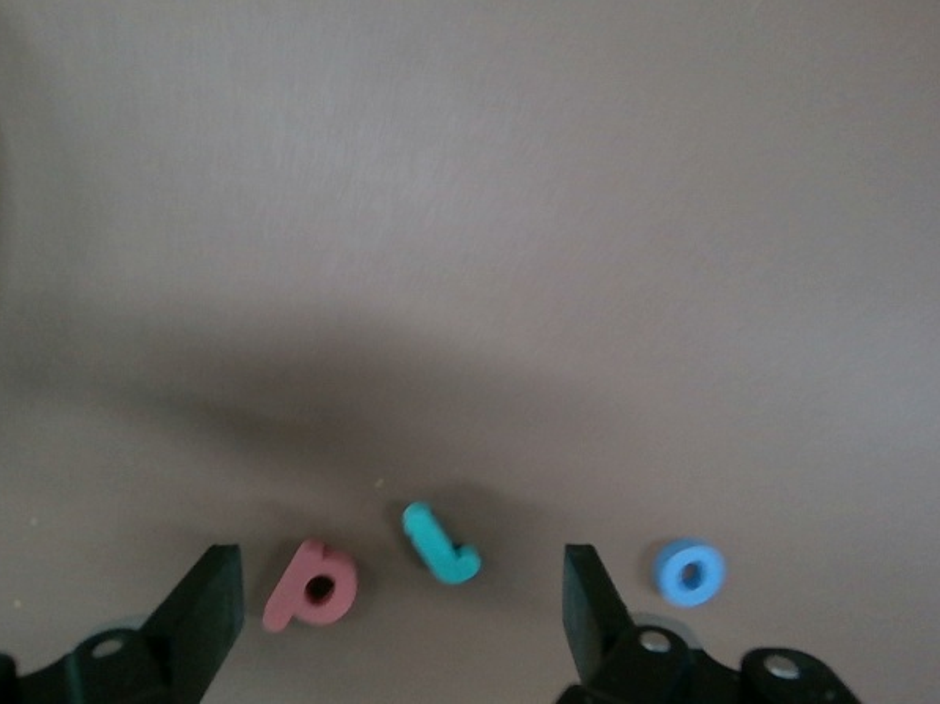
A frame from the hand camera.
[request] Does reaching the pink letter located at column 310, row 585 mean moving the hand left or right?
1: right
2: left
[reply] 2: left
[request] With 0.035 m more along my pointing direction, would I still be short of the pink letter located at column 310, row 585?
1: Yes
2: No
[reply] 1: Yes
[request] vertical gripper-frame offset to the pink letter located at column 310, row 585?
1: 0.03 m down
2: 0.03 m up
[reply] 1: 0.03 m down
